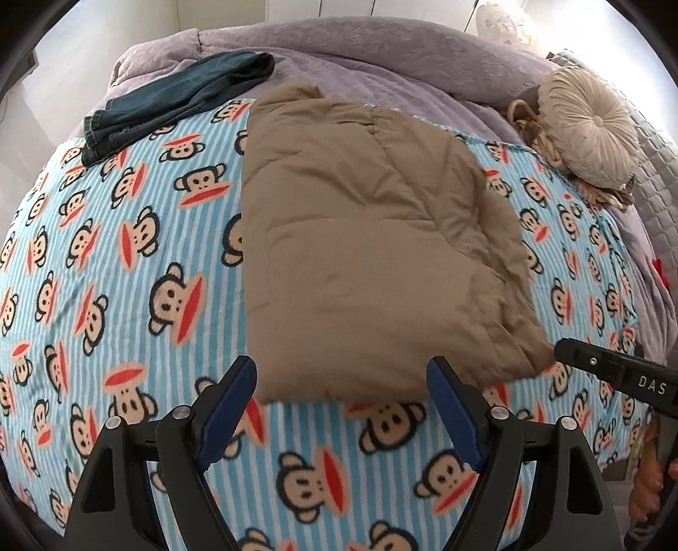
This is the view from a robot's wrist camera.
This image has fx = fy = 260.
1. I need to know: is the point at (454, 80) over 20 cm from the camera?
yes
2. how far away is the point at (220, 235) from the camera in this shot
[cm] Answer in a sentence.
The point at (220, 235) has a depth from the camera of 27.5 cm.
3. checking depth order, the point at (194, 343) or the point at (543, 358) nearer the camera? Answer in a sentence.
Looking at the point at (194, 343) and the point at (543, 358), the camera sits closer to the point at (543, 358).
4. Find the real distance, not the image one, between the point at (194, 343) and the point at (454, 80). [cm] Answer in a sentence.
The straight-line distance between the point at (194, 343) and the point at (454, 80) is 80.8 cm.
5. The point at (491, 400) closer than the point at (328, 449)?
no
6. The point at (328, 449) to the point at (220, 235), how far? [cm] Answer in a sentence.
A straight line from the point at (328, 449) to the point at (220, 235) would be 25.7 cm long.
7. Say the depth of the point at (431, 149). [cm] Answer in a sentence.
As far as I can tell, the point at (431, 149) is 21.4 cm from the camera.
8. How far are the point at (543, 358) and the point at (431, 149) from each other? [cm] Answer in a sentence.
The Euclidean distance from the point at (543, 358) to the point at (431, 149) measures 21.4 cm.
